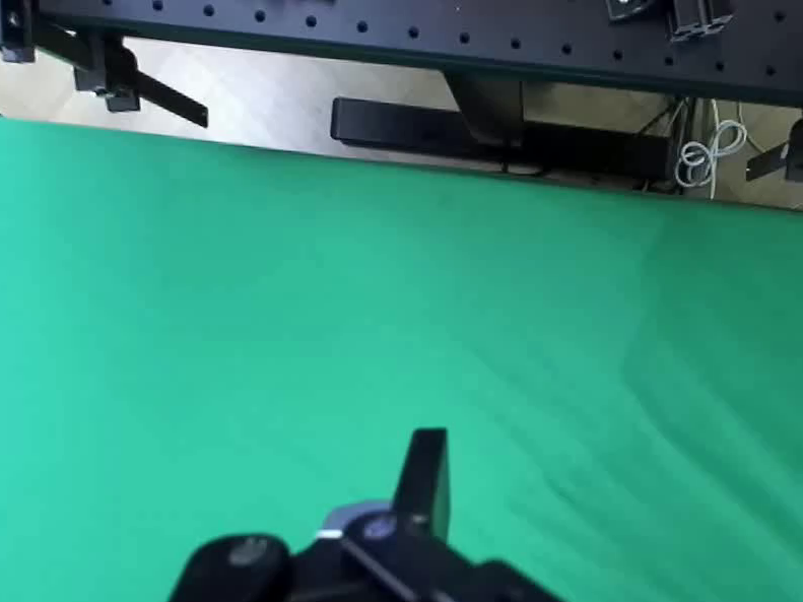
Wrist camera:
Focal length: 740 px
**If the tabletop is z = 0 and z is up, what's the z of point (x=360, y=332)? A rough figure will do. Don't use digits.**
Zero centimetres

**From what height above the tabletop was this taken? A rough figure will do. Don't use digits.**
Sixty centimetres

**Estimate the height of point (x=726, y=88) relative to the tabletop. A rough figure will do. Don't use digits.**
Eleven centimetres

